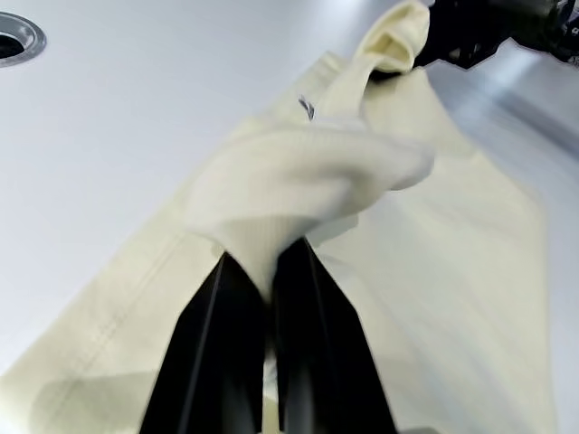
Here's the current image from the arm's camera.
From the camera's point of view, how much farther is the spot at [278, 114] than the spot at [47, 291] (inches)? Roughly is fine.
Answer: 4 inches
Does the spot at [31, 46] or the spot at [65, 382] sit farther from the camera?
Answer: The spot at [31, 46]
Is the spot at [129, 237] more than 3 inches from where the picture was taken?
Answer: Yes
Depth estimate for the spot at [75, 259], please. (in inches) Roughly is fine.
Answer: 5 inches
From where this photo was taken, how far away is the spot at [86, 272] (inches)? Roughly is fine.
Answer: 5 inches
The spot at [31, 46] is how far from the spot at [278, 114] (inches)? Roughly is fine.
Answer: 7 inches
